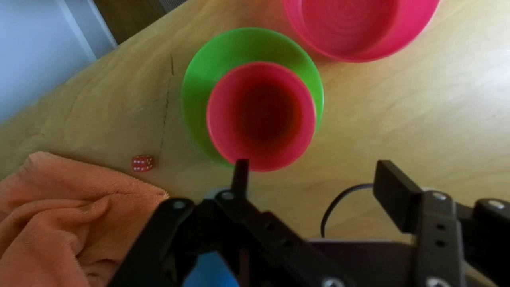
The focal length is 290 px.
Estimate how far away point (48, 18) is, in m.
0.826
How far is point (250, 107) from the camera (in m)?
0.287
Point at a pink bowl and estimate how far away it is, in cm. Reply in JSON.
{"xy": [261, 108], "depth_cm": 28.6}
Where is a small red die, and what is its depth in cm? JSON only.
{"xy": [142, 160], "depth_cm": 29.6}
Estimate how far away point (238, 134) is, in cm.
25.9
